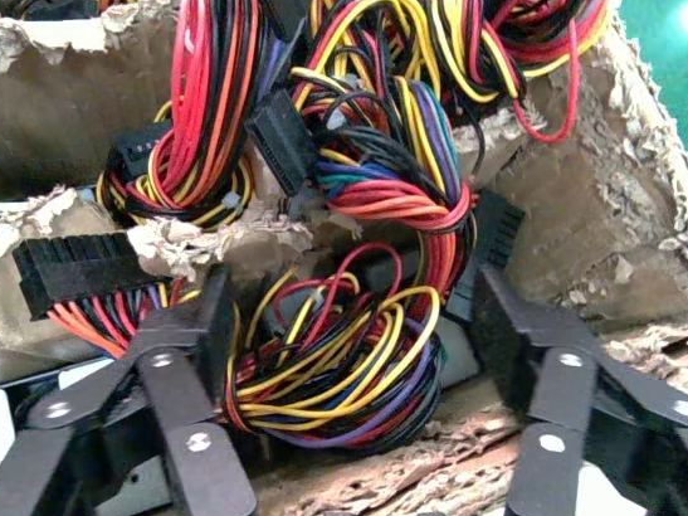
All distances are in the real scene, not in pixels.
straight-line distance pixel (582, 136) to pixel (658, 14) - 185.2 cm
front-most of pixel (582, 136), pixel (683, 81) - pixel (582, 136)
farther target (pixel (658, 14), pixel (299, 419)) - pixel (658, 14)
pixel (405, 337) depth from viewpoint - 16.6 cm
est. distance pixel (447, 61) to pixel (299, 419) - 10.9 cm
